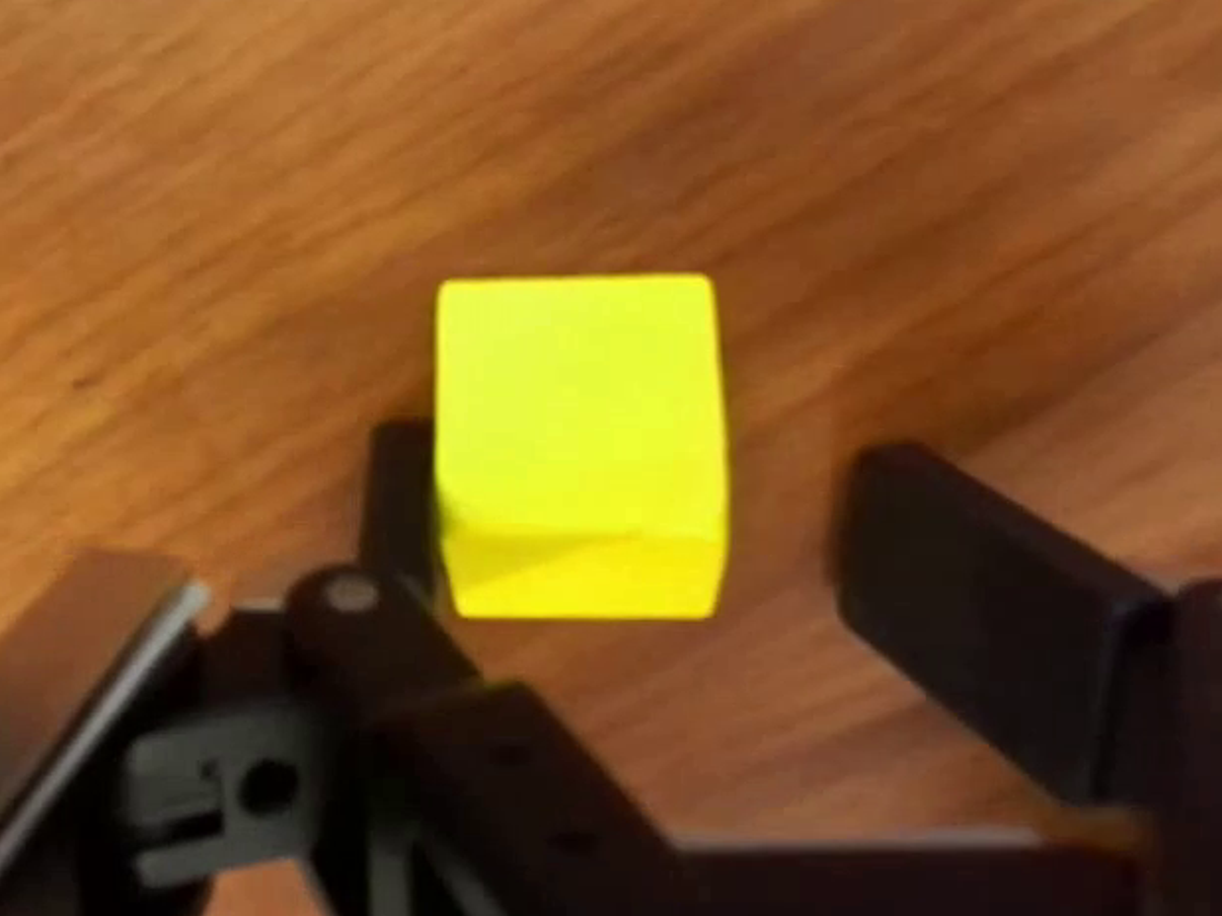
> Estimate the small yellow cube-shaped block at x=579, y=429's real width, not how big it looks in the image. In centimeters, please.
2.9 centimeters
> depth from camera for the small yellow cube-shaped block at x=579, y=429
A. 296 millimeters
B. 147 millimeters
B.
